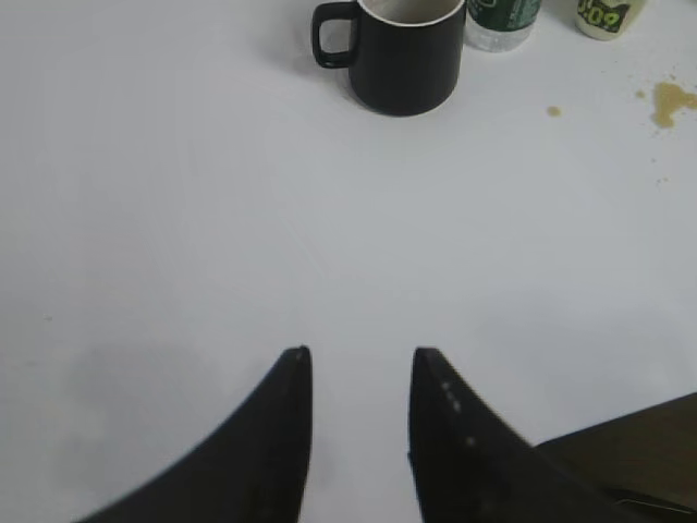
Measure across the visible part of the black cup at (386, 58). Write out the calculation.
Real size ~ 11.1 cm
Endpoints: (315, 58), (460, 58)
Size in the image = 460 - 315 = 145 px
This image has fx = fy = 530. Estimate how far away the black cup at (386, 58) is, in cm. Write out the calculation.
Distance = focal length * real size / size in the image = 530 * 11.1 / 145 = 40.6 cm
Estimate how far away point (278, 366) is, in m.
0.108
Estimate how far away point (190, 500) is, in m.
0.065
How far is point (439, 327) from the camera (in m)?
0.342
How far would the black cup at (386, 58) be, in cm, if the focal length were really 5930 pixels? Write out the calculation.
Distance = focal length * real size / size in the image = 5930 * 11.1 / 145 = 454.0 cm
